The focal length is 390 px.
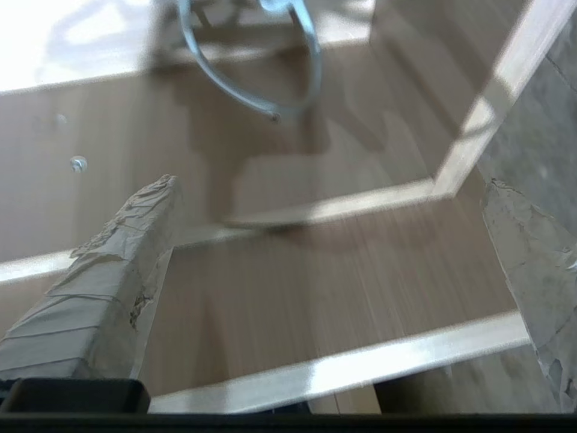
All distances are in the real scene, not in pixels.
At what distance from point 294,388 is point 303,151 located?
12.0cm

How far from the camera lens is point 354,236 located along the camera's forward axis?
0.20m

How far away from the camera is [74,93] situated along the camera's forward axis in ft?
0.77

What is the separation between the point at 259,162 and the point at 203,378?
111mm

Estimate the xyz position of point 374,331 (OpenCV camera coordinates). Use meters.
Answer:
(0.040, 0.053, 0.179)

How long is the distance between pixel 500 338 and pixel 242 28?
21.8cm

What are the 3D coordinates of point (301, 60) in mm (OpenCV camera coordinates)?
(8, -97, 241)

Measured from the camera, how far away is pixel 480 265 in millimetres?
192

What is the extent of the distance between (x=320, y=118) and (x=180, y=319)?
0.431 ft

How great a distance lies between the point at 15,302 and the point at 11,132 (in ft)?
0.33

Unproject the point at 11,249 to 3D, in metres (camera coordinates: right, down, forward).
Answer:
(-0.138, 0.016, 0.197)

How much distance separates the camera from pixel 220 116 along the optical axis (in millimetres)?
226

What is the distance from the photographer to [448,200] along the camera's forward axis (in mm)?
210

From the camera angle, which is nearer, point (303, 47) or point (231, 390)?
point (231, 390)

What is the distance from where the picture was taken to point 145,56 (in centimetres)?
23.1

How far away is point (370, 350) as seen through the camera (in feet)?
0.58

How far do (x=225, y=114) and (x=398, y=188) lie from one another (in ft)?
0.35

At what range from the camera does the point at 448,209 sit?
0.21 metres

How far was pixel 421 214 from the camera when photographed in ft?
0.68
